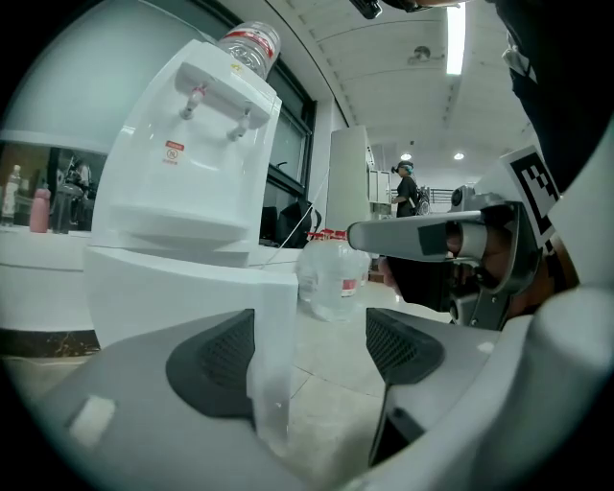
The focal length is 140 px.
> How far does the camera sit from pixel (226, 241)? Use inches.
About 9.6 in.
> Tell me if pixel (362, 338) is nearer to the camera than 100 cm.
Yes.
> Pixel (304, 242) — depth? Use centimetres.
About 120.7 cm.
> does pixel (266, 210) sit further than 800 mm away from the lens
Yes.
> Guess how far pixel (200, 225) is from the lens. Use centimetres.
About 19.2 cm.
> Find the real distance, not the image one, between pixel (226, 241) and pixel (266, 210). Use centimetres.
About 125.5 cm.
